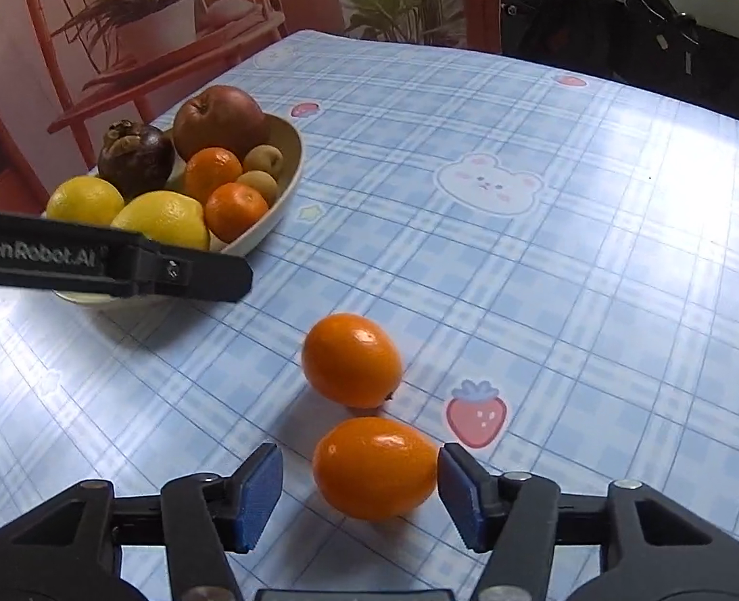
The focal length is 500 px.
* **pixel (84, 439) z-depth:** 22.3 centimetres
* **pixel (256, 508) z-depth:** 9.6 centimetres
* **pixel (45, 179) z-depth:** 75.4 centimetres
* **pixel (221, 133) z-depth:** 30.8 centimetres
